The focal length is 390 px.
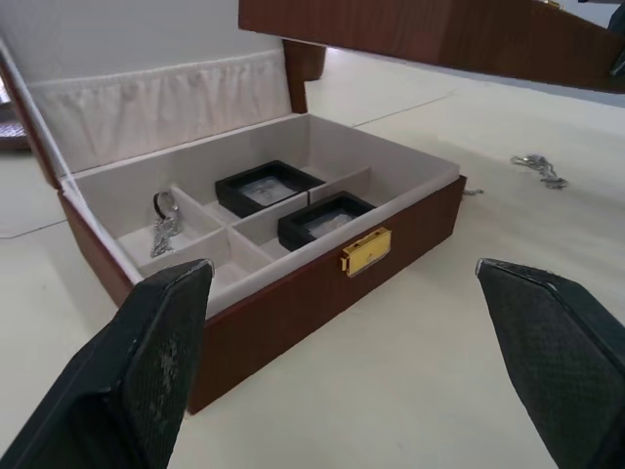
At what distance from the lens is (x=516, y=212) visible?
1.125 feet

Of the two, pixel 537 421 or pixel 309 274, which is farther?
pixel 309 274

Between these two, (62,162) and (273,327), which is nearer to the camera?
(273,327)

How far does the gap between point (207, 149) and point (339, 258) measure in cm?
17.1

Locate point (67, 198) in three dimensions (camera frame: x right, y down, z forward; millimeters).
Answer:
(-160, -23, 249)

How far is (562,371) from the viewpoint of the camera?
69mm

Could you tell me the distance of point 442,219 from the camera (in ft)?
0.93

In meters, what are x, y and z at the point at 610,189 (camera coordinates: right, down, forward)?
(0.298, -0.044, 0.381)

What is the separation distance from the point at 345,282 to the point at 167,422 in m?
0.16

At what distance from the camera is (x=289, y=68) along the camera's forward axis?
0.38 meters

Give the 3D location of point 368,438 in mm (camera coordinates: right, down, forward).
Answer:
(25, 94, 175)

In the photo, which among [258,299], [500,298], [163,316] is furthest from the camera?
[258,299]

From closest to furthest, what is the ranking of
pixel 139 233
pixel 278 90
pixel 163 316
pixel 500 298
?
pixel 163 316 < pixel 500 298 < pixel 139 233 < pixel 278 90

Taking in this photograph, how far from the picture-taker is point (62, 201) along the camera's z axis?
0.25m

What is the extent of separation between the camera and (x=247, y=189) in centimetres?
34.1

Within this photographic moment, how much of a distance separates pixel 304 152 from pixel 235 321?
9.80 inches

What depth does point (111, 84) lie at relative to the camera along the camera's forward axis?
0.919ft

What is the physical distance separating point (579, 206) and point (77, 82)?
427 millimetres

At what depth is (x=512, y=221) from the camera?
0.33 meters

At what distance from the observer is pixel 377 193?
0.34 meters

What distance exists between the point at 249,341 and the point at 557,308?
14.2 cm

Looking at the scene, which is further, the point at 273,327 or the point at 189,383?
the point at 273,327

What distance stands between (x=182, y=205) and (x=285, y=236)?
0.09 m
